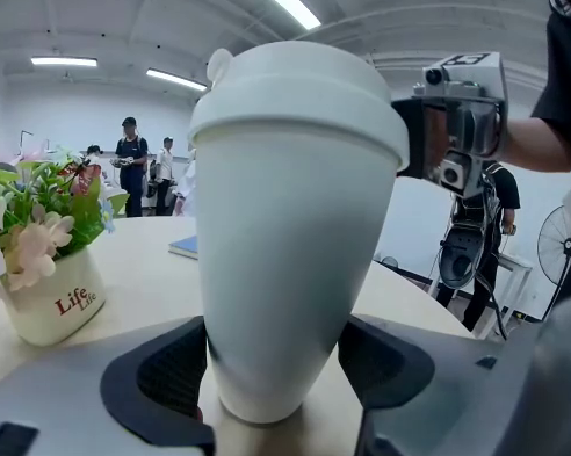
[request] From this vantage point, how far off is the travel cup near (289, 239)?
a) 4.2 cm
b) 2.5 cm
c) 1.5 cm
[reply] a
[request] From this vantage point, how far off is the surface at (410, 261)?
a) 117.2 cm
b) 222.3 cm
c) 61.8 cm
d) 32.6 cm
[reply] b
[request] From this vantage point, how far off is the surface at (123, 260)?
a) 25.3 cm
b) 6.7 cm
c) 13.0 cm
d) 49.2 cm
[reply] a
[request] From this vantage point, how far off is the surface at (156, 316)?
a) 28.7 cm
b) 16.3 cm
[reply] b
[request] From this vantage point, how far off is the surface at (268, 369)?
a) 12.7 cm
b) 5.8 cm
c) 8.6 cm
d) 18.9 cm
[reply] b
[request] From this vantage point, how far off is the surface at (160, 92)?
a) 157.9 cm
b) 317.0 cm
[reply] b
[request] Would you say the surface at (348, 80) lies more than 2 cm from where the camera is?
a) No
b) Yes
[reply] b
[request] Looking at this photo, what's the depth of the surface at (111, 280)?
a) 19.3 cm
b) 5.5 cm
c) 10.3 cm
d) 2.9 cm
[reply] a
